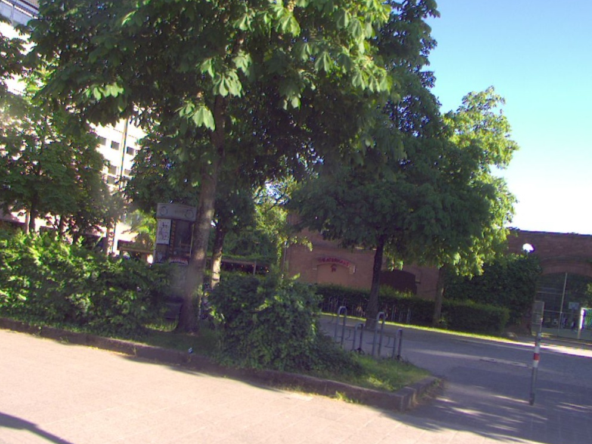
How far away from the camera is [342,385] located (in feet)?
24.7

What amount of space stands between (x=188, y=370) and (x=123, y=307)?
185 centimetres

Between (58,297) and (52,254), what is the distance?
75 cm

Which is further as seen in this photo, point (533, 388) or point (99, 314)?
point (533, 388)

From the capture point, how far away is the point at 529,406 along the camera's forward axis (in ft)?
28.1

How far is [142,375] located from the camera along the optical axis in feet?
24.6

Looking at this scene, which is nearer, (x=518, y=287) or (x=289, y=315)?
(x=289, y=315)

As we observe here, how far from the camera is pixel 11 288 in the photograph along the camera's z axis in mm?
10137

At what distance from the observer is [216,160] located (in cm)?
1024

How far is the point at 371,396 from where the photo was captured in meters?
7.32

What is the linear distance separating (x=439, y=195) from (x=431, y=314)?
14.5m

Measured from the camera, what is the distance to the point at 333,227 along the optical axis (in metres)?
20.3

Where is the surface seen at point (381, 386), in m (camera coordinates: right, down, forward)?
(1.22, 2.25, 8.28)

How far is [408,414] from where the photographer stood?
723 centimetres

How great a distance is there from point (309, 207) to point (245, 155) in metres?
5.52

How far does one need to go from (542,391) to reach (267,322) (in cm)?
490

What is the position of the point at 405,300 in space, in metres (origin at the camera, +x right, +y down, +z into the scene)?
(5.92, 4.14, 32.12)

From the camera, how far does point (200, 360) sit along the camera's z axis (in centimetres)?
833

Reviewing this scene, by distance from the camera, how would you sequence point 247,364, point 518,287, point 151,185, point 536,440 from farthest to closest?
point 518,287
point 151,185
point 247,364
point 536,440

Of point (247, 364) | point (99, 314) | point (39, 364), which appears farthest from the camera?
point (99, 314)

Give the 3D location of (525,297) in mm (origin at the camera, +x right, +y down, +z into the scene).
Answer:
(14072, 4495, 36971)

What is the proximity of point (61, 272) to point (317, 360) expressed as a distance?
4.77 m

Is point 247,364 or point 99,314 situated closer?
point 247,364
